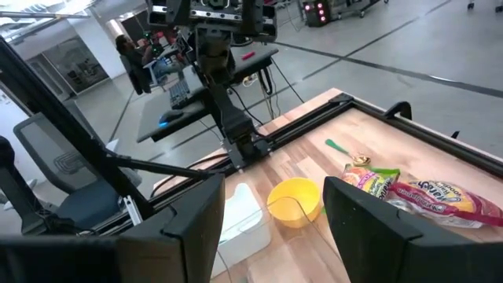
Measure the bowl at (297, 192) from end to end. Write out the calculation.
Actual size ≈ 11.5 cm
Edge pixels: (278, 219), (315, 183)
Apparent size = √((315 - 278)² + (219 - 183)²) = 52 px
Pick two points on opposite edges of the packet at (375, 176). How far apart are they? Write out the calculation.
Actual size ≈ 10.5 cm
Edge pixels: (348, 164), (390, 184)
Apparent size = √((390 - 348)² + (184 - 164)²) = 47 px
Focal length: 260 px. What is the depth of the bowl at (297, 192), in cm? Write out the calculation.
Distance = focal length × actual size / apparent size = 260 × 11.5 / 52 = 57.5 cm
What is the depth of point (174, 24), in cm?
35.5
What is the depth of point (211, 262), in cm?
8.8
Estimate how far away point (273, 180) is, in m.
0.702
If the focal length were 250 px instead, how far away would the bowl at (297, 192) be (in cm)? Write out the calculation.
Distance = focal length × actual size / apparent size = 250 × 11.5 / 52 = 55.3 cm
